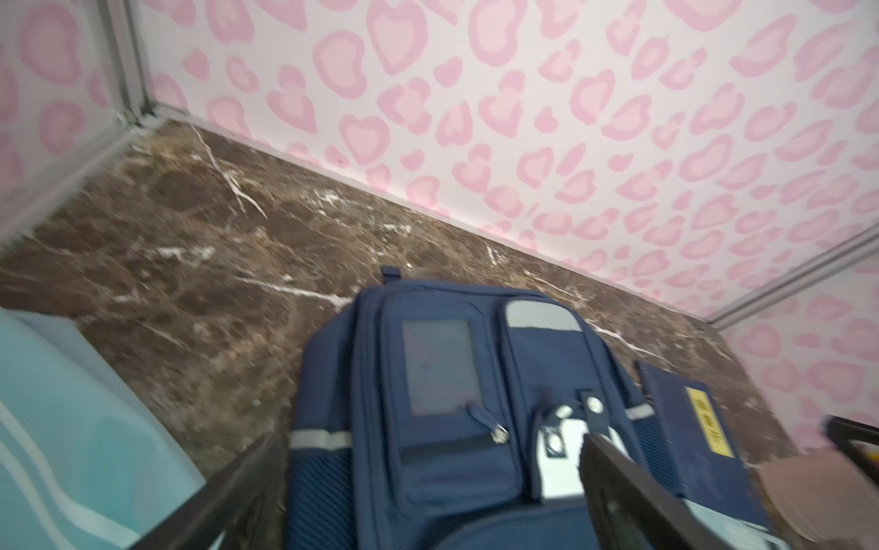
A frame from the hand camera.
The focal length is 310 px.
**Need to know: does aligning with the bag @ (456, 384) require a leftward move of the jaws? Answer in JSON.**
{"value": false}

**How far to go forward till I'm level with the bag @ (456, 384) in centimetres? Answer in JSON.**
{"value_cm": 14.4}

